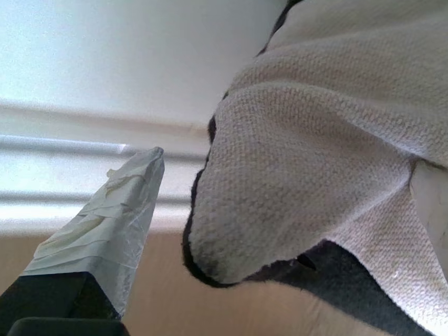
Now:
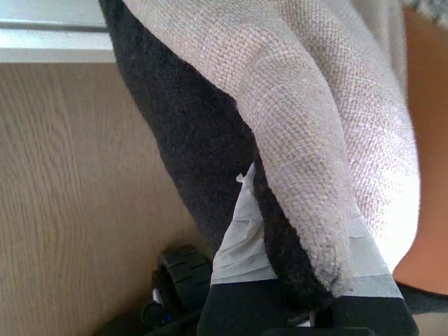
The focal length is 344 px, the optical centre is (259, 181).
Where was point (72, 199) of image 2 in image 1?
[159, 305]
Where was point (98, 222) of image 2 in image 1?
[176, 331]
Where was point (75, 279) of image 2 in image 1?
out of view
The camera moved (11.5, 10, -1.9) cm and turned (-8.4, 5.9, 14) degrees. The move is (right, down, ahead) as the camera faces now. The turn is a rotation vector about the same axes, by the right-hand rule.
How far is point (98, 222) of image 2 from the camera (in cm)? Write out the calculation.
Same point in image 1: (176, 331)
Lens distortion: small
With the camera's turn undone = (176, 331) rotated by (8.4, -5.9, -14) degrees = (176, 296)
Parallax in x = 176 − 98 = 78 px
Pixels from centre = 176 − 259 = -83 px
Depth = (focal length × move right − pixels from centre × move ahead) / parallax = (344 × 11.5 − (-83) × (-1.9)) / 78 = (3956 − 157.7) / 78 = 3798.3 / 78 = 48.7 cm
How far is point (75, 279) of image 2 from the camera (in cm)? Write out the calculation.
Same point in image 1: out of view, so can't triangulate
Estimated depth ≈ 49.4 cm
